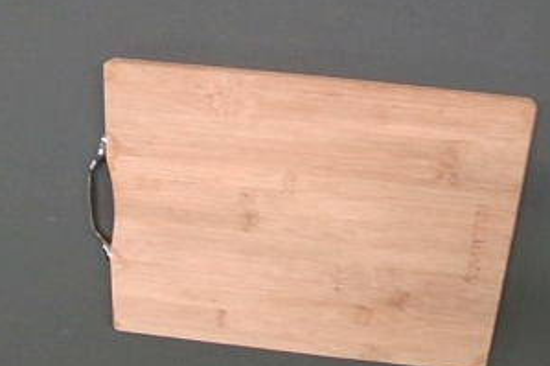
Question: Can you estimate how wide the cutting board @ (x=315, y=216) actually is?
Answer: 32.6 centimeters

